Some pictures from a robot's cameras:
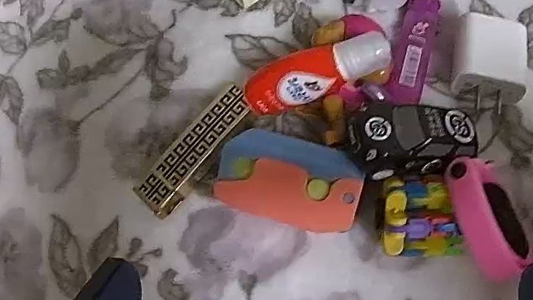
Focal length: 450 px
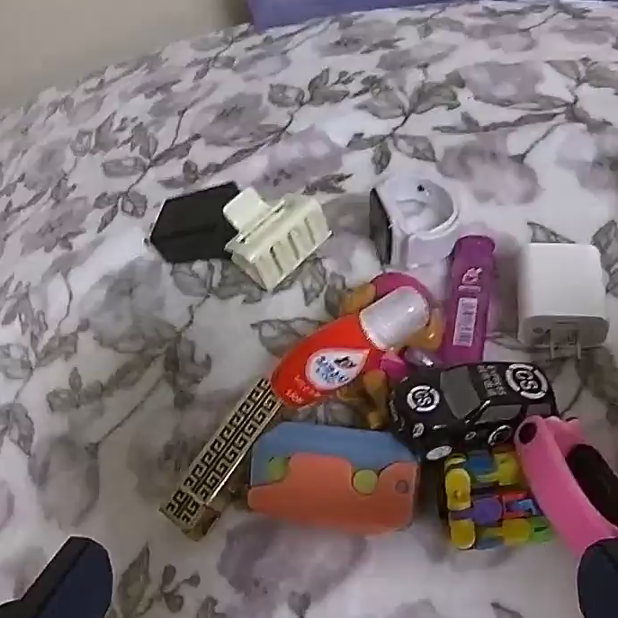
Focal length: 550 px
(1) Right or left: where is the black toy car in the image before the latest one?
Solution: right
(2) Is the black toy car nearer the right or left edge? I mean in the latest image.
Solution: right
